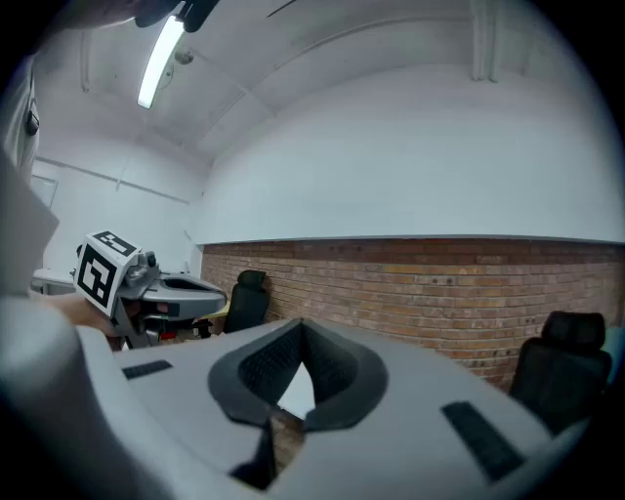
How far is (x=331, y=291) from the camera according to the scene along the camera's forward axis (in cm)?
98.1

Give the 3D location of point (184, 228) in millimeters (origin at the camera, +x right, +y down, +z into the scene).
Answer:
(-2050, -369, 1994)

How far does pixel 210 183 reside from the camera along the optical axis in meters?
2.13

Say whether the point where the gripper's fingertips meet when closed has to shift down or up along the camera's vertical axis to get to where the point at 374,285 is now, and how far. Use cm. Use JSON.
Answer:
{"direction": "down", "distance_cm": 16.2}

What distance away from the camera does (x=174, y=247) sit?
185.3 cm

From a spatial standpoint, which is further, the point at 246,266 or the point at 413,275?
the point at 246,266

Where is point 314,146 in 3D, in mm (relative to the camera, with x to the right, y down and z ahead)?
(51, -832, 1042)

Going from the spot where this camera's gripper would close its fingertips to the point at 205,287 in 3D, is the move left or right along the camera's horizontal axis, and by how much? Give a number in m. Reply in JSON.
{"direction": "left", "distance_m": 0.139}

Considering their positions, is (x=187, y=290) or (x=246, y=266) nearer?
(x=187, y=290)

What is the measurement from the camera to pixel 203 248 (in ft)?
7.27

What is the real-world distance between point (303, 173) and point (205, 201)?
196.8 centimetres

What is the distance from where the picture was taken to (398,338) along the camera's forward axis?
0.71 meters

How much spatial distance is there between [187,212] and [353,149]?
261.1cm

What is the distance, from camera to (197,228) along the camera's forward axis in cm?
211.4

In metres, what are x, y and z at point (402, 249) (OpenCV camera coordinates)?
(0.555, -0.005, 0.782)

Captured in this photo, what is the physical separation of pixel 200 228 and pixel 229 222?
0.96 m

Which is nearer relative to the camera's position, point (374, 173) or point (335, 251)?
point (374, 173)

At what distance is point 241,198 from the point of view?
4.818 feet

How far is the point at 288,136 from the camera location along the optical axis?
48.64 inches

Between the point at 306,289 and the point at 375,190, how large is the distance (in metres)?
0.82

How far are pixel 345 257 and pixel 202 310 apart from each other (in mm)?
893

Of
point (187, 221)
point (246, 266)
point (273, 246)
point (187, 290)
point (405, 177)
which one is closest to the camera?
point (187, 290)

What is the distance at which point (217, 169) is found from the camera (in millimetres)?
2078

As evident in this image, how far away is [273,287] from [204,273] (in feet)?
5.27

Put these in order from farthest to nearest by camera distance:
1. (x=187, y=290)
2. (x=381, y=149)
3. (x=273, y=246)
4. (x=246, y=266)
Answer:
(x=246, y=266), (x=273, y=246), (x=381, y=149), (x=187, y=290)

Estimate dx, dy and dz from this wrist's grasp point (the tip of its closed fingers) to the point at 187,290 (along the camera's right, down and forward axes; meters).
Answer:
(-0.152, -0.001, 0.051)

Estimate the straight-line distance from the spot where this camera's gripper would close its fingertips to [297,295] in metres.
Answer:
1.06
